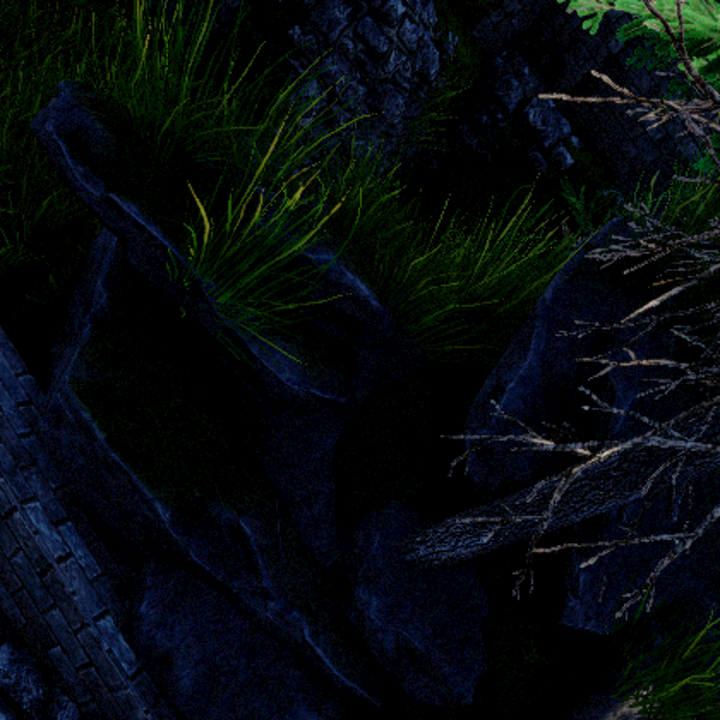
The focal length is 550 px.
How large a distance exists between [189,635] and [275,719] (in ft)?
2.17

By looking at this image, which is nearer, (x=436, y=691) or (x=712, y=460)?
(x=712, y=460)

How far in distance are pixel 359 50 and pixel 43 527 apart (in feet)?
17.3

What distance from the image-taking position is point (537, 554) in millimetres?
2956

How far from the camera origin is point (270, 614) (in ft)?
9.13

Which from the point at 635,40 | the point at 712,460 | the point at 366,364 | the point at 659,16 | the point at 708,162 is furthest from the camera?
the point at 635,40

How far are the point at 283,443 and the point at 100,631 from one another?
4.69 feet

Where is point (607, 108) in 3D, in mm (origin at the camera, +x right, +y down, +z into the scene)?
(3405, -3386, 8091)

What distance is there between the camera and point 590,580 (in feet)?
8.48

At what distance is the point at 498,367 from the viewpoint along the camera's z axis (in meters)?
3.26

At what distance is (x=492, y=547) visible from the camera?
275 centimetres

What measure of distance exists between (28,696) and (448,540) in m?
2.62

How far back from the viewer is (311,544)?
307cm

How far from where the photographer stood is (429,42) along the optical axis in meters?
6.14

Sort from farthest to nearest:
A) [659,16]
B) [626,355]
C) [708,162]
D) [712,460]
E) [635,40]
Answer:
[635,40]
[626,355]
[708,162]
[712,460]
[659,16]

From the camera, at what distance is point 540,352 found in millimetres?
3193

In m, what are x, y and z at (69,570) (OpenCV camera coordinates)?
(-1.59, 1.16, 2.85)

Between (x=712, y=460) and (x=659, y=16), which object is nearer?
(x=659, y=16)

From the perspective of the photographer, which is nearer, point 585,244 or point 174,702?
point 174,702

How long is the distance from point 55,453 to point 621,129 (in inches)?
323

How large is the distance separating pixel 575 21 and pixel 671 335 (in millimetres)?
6602

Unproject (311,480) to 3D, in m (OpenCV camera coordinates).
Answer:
(-0.29, 0.74, 3.22)

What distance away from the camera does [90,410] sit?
2.69m
